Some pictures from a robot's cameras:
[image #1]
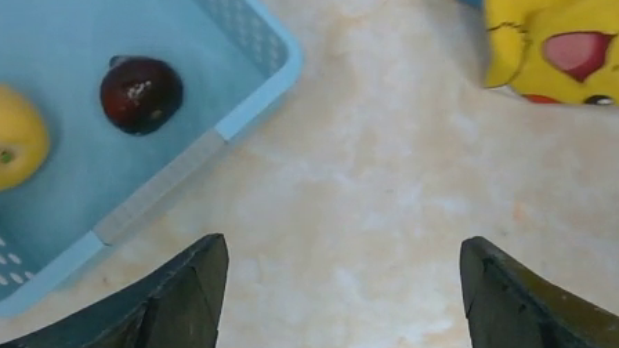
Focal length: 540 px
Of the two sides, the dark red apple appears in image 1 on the left.
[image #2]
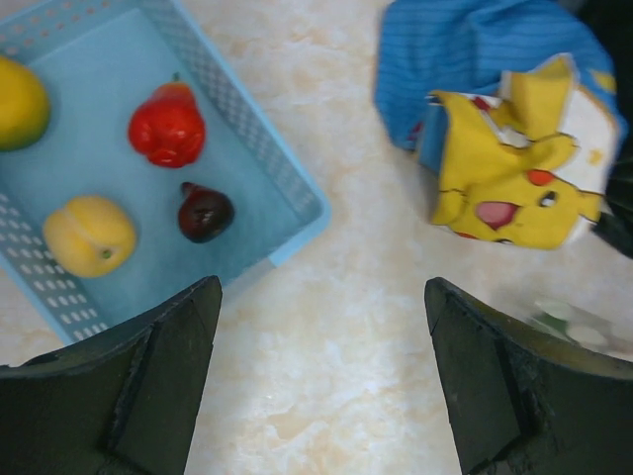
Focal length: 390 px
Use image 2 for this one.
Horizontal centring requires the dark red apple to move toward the right.
